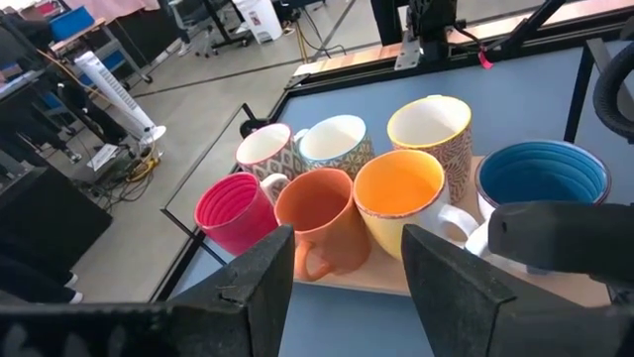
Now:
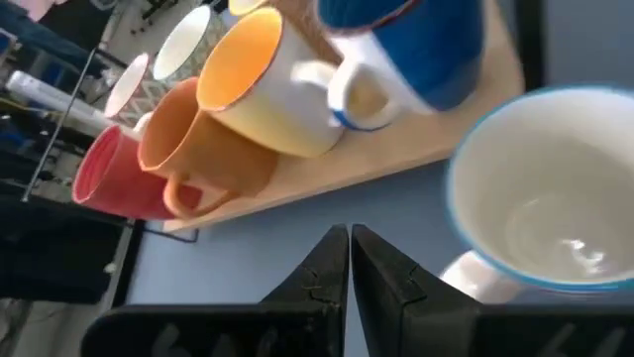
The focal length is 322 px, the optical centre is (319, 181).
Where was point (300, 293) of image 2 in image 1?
on the gripper
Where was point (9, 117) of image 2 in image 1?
[62, 86]
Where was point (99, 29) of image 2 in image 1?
[169, 41]
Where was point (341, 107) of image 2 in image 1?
[475, 253]
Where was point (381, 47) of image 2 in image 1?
hidden
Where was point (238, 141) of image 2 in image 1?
[358, 232]
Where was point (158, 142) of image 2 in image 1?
[289, 205]
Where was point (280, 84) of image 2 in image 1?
[431, 217]
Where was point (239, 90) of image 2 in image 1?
[377, 197]
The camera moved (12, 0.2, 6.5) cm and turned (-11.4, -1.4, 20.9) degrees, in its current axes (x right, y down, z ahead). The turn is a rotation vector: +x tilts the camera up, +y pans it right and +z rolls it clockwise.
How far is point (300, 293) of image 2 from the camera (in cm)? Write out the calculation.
Match in image 1: it moves with the camera, so can't triangulate
Estimated depth ≈ 6.2 cm
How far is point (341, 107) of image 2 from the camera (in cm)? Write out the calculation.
Match in image 1: (475, 253)
Lens distortion: small
With the camera's turn undone = (475, 253) rotated by (11.4, 1.4, -20.9) degrees = (488, 128)
Shift in x = 488 - 341 = 147 px
Pixels from centre = 488 - 319 = 169 px
Depth = (focal length * move right - pixels from centre * move ahead) / shift = (322 * 12 - 169 * 6.5) / 147 = (3864 - 1098.5) / 147 = 2765.5 / 147 = 18.8 cm
